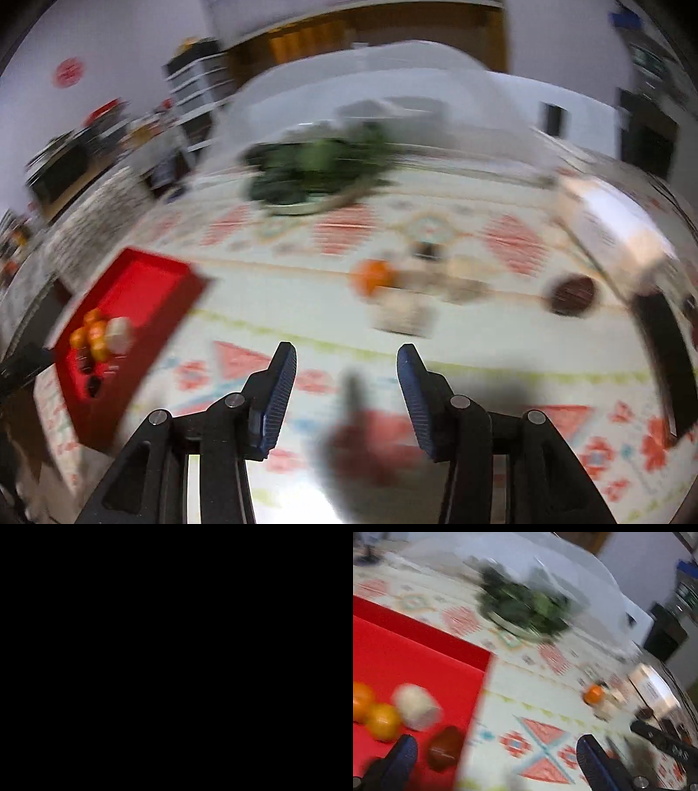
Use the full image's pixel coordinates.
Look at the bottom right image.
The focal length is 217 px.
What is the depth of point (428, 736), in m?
0.197
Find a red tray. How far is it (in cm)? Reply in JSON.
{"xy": [428, 634], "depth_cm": 26.6}
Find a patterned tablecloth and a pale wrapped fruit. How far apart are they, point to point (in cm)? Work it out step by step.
Patterned tablecloth: pixel (535, 684), depth ≈ 32.0 cm
Pale wrapped fruit: pixel (416, 707), depth ≈ 17.5 cm
Gap across the image ≈ 12.6 cm
Depth gap = 32.0 - 17.5 = 14.5 cm
Straight-line distance = √(gap across the image² + depth gap²) = √(12.6² + 14.5²) = 19.2 cm
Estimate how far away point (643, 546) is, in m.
1.098
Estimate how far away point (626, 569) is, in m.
1.259
